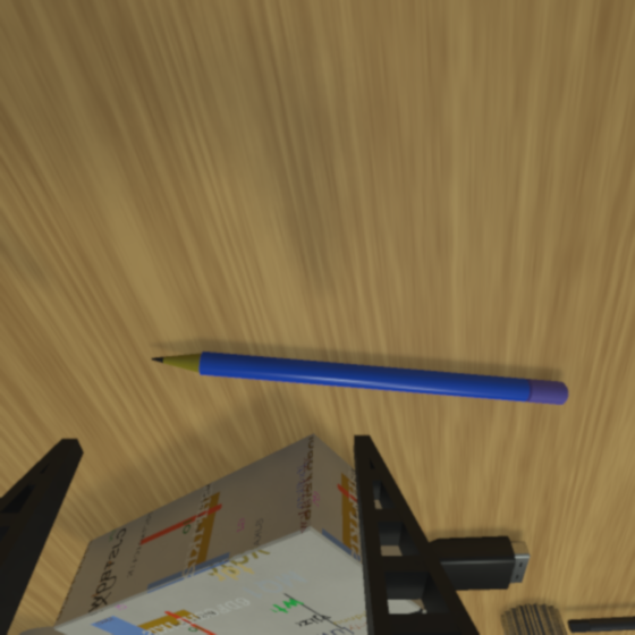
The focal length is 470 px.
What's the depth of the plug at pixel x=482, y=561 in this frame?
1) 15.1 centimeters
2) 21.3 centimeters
2
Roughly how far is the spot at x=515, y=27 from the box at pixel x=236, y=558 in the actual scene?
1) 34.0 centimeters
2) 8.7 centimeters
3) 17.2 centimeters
3
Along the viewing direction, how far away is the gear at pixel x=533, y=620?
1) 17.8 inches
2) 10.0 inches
2
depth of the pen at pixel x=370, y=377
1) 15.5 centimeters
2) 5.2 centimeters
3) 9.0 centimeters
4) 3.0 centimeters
1
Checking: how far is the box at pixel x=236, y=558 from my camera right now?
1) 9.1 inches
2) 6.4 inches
2
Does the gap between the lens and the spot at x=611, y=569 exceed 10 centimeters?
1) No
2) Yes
2
